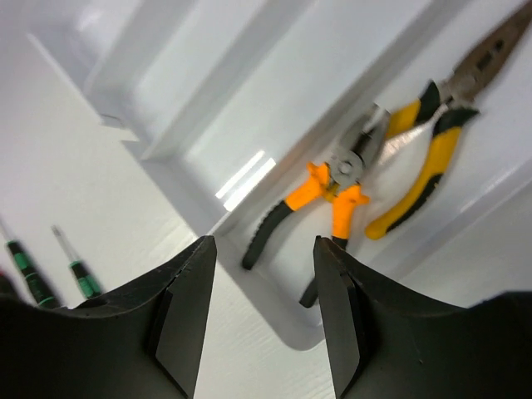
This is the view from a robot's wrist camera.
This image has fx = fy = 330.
For a narrow frame that holds only half the photo, right or left, which half should go in so the screwdriver at (89, 287) is excluded?
right

Which vertical edge of the frame is the closest one to the screwdriver at (89, 287), right or left?
left

